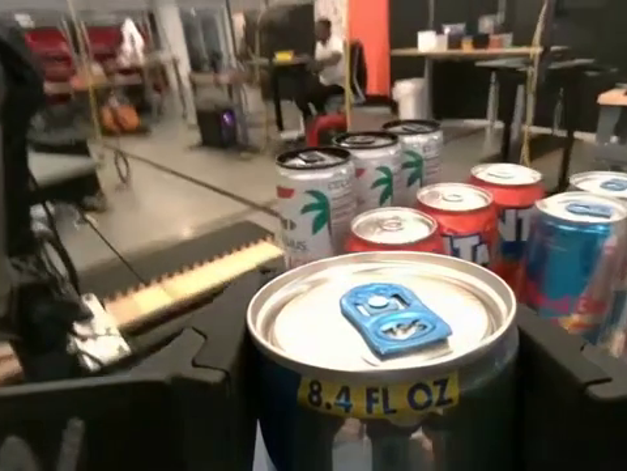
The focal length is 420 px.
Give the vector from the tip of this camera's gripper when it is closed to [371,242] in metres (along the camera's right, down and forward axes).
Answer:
(0.017, -0.015, 0.144)

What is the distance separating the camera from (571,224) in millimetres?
224

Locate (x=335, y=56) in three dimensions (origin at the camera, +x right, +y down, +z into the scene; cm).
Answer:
(22.5, -179.4, 424.4)

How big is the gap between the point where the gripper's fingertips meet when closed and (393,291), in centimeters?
1.8

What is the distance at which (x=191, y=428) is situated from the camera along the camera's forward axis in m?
0.062

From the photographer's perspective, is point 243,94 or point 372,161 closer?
point 372,161

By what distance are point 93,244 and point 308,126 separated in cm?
242.6

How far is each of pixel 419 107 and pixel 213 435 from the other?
4.880 meters

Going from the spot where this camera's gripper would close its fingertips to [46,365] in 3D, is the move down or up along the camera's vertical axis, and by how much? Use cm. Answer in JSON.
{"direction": "down", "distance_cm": 13.4}

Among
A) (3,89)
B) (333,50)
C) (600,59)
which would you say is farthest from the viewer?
(333,50)

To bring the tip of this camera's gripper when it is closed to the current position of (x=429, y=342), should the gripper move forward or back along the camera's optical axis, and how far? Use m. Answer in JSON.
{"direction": "back", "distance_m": 0.034}

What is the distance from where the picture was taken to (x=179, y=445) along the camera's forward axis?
0.195 ft

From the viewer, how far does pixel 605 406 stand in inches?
2.38

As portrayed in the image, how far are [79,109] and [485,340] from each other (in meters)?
5.289

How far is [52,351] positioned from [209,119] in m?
4.319

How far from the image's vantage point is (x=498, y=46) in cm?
336.7

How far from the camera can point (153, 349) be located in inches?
22.51

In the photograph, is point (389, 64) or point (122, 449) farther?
point (389, 64)

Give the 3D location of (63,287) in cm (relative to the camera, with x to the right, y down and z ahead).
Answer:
(-29.6, 6.1, 52.0)

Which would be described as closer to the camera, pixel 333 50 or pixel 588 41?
pixel 588 41

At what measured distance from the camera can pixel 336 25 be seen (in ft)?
14.359

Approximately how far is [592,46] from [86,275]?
10.487 feet

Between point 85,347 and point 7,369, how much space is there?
0.090 m

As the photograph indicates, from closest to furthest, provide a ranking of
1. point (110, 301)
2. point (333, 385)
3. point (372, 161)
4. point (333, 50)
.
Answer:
point (333, 385) < point (372, 161) < point (110, 301) < point (333, 50)

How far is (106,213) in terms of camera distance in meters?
3.242

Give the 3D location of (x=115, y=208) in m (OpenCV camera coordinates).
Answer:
(-1.510, -0.205, 3.346)

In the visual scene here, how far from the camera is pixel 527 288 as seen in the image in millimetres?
261
